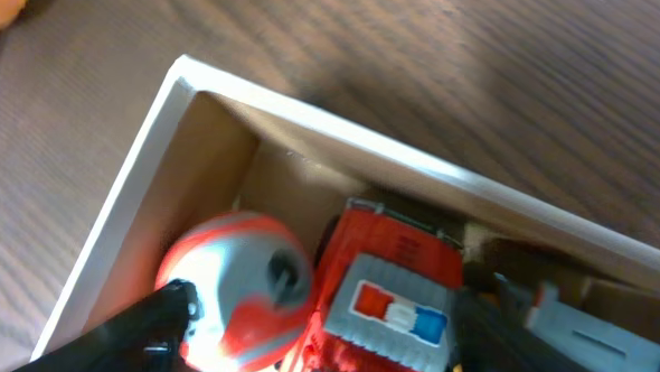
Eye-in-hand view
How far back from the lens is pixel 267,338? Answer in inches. About 4.4in
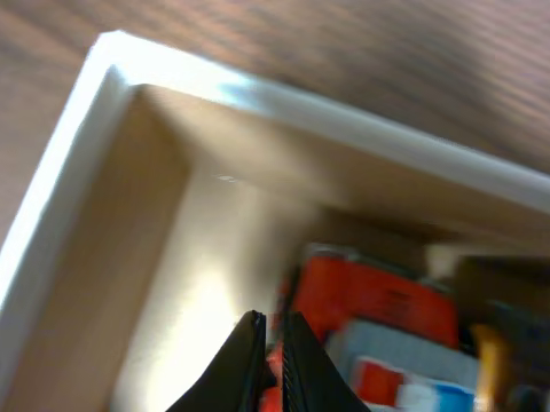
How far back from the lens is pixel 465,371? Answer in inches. About 4.3in
